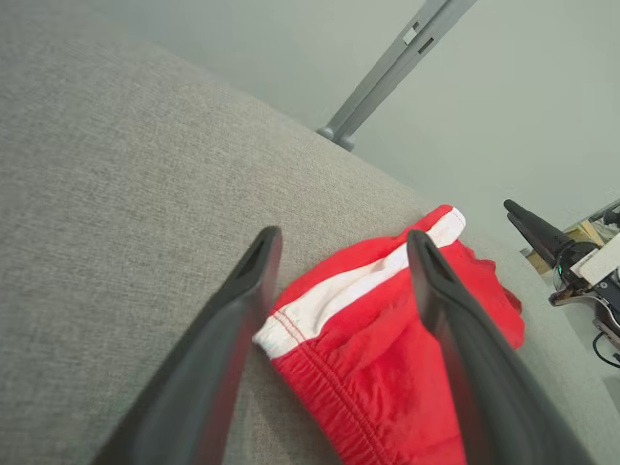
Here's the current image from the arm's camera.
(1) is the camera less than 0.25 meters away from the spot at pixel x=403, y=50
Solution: nope
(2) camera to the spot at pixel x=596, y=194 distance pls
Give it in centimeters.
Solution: Maybe 87.0 centimeters.
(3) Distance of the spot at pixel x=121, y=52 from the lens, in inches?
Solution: Roughly 8.1 inches from the viewpoint.
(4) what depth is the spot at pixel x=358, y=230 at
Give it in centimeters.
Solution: 25.4 centimeters from the camera.
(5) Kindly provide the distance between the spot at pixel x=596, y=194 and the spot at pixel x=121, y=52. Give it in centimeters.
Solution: Best guess: 119.3 centimeters.
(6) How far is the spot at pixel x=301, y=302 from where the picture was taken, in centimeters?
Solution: Looks like 17.2 centimeters.
